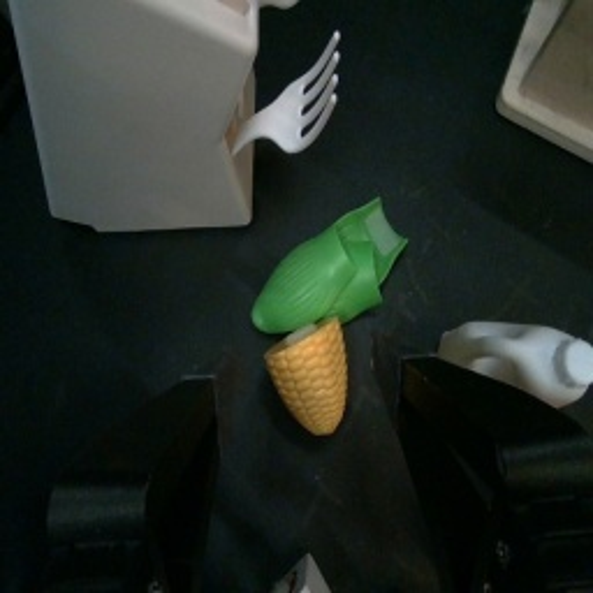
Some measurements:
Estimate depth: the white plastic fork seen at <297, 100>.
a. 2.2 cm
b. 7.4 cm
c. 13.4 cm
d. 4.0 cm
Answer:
c. 13.4 cm
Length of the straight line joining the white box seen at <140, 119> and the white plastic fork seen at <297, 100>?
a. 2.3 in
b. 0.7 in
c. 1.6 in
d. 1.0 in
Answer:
a. 2.3 in
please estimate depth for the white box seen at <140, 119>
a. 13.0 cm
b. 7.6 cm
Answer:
a. 13.0 cm
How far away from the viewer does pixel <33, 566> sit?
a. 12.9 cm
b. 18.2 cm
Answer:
b. 18.2 cm
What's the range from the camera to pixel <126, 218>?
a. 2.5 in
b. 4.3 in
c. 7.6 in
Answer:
c. 7.6 in
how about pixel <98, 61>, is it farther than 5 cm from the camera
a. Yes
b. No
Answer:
a. Yes
